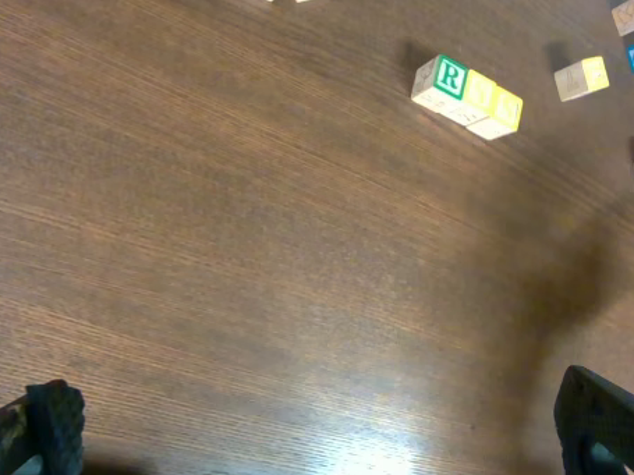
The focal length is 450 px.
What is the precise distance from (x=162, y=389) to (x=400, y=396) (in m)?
0.186

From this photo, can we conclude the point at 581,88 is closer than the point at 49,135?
No

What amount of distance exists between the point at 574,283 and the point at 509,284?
0.086 meters

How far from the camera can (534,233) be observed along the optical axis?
1.422 ft

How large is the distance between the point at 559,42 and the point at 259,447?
0.473 metres

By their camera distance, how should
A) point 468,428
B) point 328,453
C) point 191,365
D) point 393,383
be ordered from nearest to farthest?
point 191,365 → point 328,453 → point 393,383 → point 468,428

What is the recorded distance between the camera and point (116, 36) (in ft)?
0.970

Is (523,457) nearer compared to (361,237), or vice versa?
(361,237)

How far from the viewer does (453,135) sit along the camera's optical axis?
15.81 inches

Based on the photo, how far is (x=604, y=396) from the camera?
3.19 inches

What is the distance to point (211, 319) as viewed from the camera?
30.9cm

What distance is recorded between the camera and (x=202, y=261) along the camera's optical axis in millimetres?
309

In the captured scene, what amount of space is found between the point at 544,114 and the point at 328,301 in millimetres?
291

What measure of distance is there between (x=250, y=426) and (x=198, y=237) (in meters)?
0.138

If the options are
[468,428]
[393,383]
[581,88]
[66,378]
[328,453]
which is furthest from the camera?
[581,88]

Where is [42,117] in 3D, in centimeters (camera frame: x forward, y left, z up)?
(27.5, 17.0, 7.4)

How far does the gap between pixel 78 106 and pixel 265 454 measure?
267 mm

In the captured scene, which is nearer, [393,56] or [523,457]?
[393,56]

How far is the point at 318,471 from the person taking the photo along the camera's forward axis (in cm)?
33.4

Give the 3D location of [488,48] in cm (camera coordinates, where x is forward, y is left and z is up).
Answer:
(42.5, -15.9, 17.6)

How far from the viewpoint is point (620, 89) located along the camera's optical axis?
49.9 cm

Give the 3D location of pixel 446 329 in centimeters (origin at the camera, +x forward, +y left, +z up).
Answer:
(38.7, -11.0, -7.8)

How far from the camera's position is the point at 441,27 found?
403 mm
